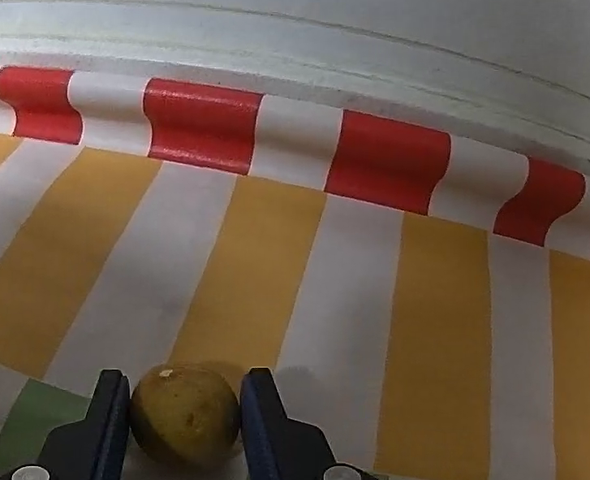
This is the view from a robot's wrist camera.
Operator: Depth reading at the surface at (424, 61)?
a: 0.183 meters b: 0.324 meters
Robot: a
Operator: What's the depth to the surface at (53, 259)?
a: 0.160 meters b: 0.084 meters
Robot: a
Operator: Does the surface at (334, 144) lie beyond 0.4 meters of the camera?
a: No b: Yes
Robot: a
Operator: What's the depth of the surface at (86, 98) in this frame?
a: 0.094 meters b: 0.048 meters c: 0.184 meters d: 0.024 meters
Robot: c
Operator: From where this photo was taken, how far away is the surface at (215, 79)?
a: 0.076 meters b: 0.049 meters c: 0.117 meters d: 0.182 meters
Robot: d
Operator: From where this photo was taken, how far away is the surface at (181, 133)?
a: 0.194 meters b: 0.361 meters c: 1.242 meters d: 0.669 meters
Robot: a
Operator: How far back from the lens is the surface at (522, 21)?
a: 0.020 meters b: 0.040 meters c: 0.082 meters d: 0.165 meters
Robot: d
